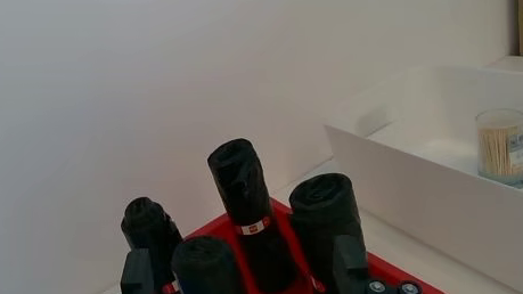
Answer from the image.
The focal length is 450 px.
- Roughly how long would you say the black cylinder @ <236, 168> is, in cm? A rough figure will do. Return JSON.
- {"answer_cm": 16}
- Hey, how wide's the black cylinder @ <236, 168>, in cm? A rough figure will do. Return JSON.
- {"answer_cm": 4}
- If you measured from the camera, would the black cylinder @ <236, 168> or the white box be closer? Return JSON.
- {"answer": "black cylinder"}
